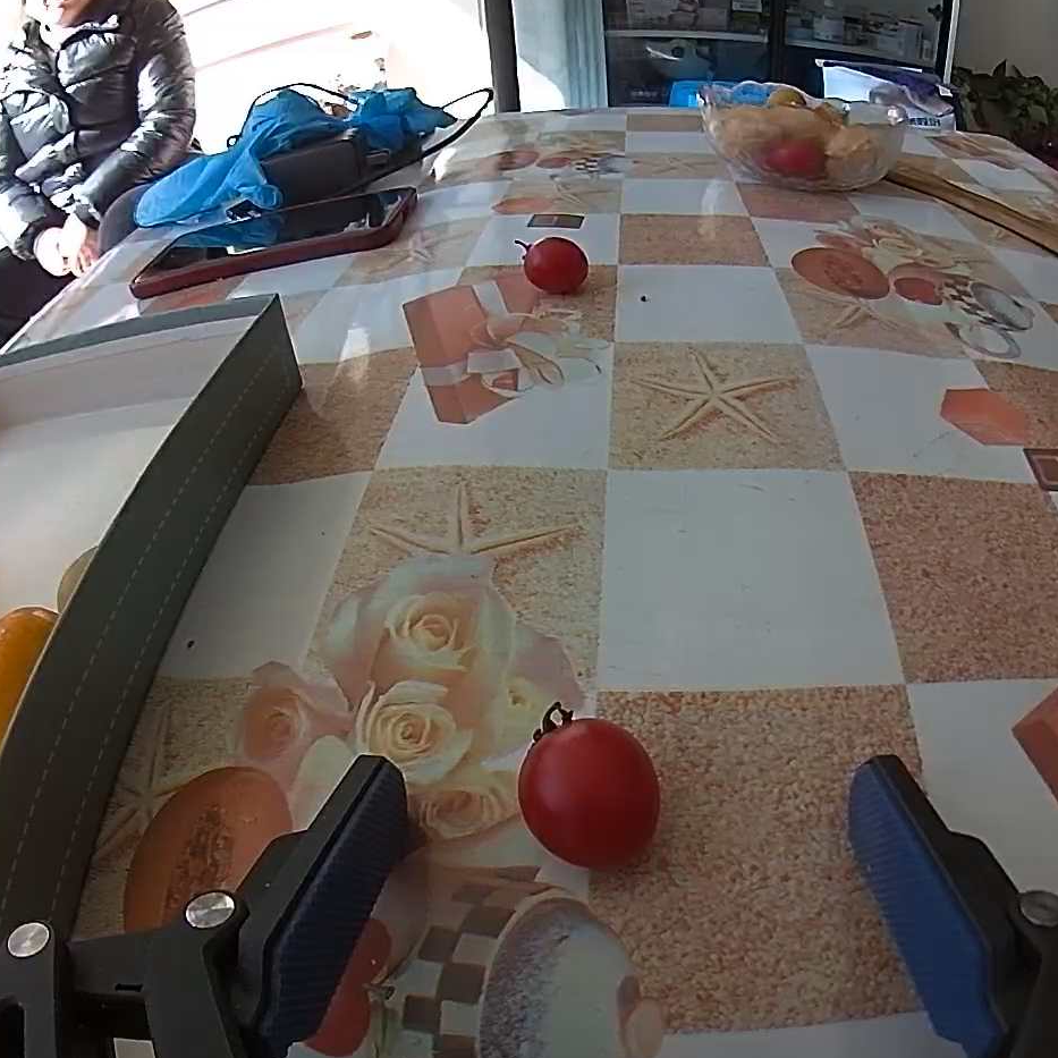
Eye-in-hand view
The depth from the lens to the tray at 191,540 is 6.0 in.
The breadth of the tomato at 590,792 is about 0.9 in.
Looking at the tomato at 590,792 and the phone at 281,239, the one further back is the phone.
